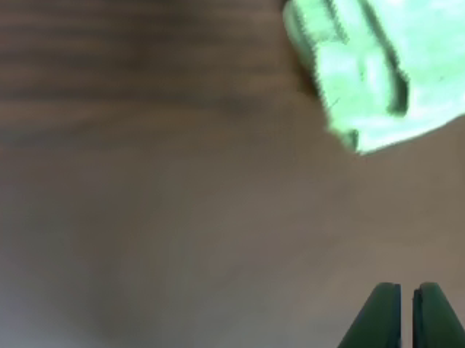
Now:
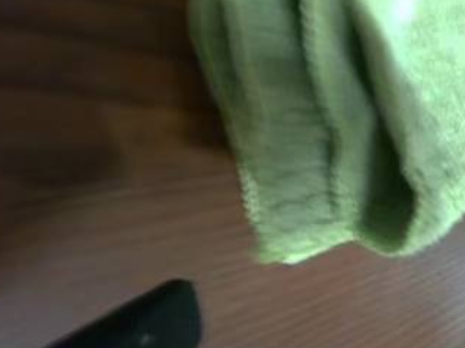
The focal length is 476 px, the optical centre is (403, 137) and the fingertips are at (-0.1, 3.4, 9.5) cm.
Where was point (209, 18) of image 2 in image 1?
[293, 20]
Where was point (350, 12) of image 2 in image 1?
out of view
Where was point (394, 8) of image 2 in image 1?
out of view
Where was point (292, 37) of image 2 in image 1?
[331, 17]
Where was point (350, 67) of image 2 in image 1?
[368, 27]
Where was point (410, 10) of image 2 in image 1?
out of view
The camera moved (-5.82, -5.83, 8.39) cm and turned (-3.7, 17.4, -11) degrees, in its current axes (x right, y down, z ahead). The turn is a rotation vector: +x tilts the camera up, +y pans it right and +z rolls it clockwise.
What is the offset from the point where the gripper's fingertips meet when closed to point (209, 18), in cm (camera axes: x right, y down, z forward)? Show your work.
In image 1: (293, 20)
Lens distortion: small
Without the rotation = (293, 20) rotated by (3.7, -17.4, 11) degrees = (153, -67)
Shift in y = -67 - 18 = -85 px
Pixels from centre = -67 - 137 = -204 px
Depth = (focal length * move down - pixels from centre * move ahead) / shift = (476 * (-5.83) - (-204) * 8.39) / (-85) = (-2775.08 - (-1711.56)) / (-85) = -1063.52 / (-85) = 12.5 cm
Right of the camera = (x - centre x) * depth / focal length = (209 - 403) * 12.5 / 476 = -5.1 cm
Down from the camera = (y - centre y) * depth / focal length = (18 - 137) * 12.5 / 476 = -3.1 cm
Offset = (right, down, depth) - fingertips = (-5.1, -3.1, 12.5) - (-0.1, 3.4, 9.5) = (-5.0, -6.5, 3.0) cm
Would the fingertips close on that exact spot? no
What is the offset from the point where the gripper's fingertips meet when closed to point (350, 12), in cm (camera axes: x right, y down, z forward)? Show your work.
In image 1: out of view, so can't triangulate
Estimated depth ~ 12.3 cm
Right of the camera = (x - centre x) * depth / focal length = (350 - 403) * 12.3 / 476 = -1.4 cm
Down from the camera = (y - centre y) * depth / focal length = (12 - 137) * 12.3 / 476 = -3.2 cm
Offset = (right, down, depth) - fingertips = (-1.4, -3.2, 12.3) - (-0.1, 3.4, 9.5) = (-1.3, -6.6, 2.8) cm
Would the fingertips close on that exact spot? no
